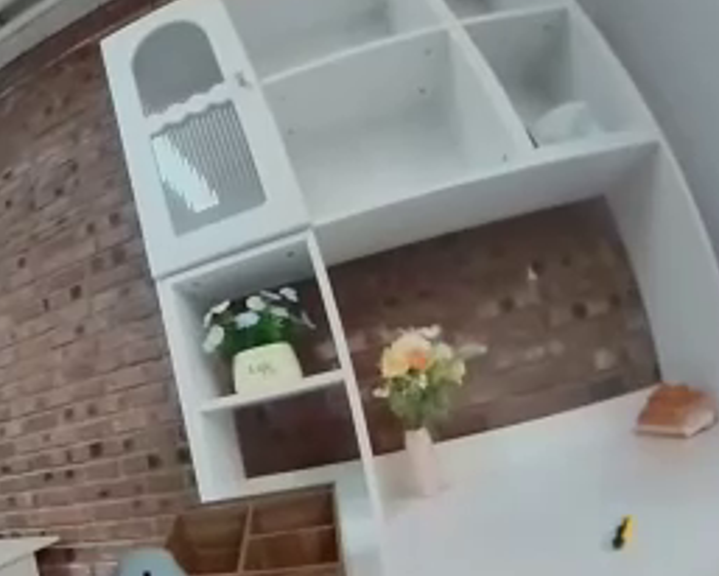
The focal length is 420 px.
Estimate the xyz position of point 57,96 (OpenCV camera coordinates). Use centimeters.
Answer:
(-96.4, -74.4, 119.8)

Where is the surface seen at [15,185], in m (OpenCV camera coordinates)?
(-1.094, -0.416, 1.105)

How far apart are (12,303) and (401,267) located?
3.742ft

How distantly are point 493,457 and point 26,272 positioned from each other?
1.358 meters

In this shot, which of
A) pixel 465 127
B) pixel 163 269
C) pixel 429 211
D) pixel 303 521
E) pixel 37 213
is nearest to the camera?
pixel 303 521

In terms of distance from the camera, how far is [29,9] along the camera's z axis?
3.663ft

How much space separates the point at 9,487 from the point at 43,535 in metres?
0.193

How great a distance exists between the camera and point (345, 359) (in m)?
0.696

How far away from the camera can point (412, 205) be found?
81.2cm

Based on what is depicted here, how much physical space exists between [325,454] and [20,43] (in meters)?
1.846

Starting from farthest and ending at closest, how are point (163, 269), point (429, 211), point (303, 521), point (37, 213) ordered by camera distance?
point (37, 213) → point (429, 211) → point (163, 269) → point (303, 521)

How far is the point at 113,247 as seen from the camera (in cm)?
106.1

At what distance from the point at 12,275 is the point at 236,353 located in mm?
900

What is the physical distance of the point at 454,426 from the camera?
98.6 centimetres

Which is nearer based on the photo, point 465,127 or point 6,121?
point 465,127

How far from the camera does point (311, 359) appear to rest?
39.50 inches

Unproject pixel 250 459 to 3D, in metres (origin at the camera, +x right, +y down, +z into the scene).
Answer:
(-0.237, 0.407, 0.934)

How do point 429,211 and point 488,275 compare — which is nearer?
point 429,211

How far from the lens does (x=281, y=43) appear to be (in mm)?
1099

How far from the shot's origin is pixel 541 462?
0.815 metres

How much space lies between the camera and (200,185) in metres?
0.762

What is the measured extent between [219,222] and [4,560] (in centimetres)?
96.8

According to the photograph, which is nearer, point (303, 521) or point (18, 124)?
point (303, 521)
